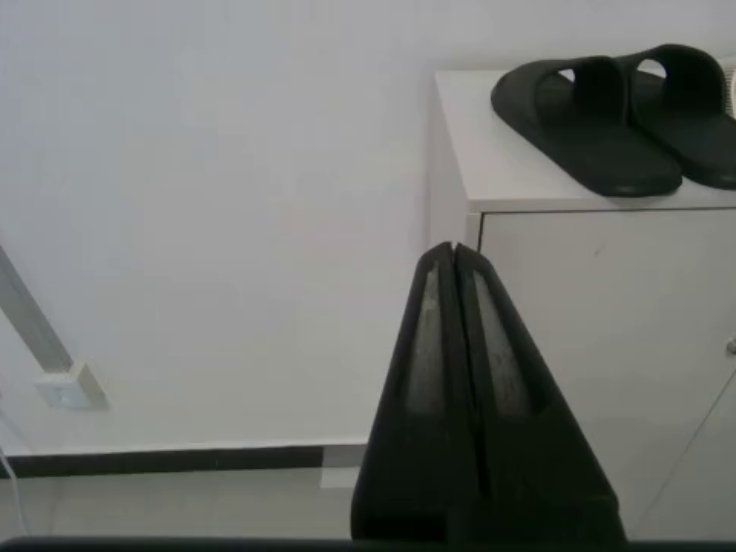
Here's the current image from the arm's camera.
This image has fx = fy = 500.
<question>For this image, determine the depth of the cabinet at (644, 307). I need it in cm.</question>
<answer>30.4 centimeters</answer>
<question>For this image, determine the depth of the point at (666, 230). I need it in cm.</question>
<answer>26.8 centimeters</answer>
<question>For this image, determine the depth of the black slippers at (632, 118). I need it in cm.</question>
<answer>31.2 centimeters</answer>
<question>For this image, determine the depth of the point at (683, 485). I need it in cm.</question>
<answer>45.5 centimeters</answer>
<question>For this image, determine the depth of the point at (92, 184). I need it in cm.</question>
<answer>52.0 centimeters</answer>
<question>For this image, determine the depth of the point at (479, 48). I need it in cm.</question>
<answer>44.1 centimeters</answer>
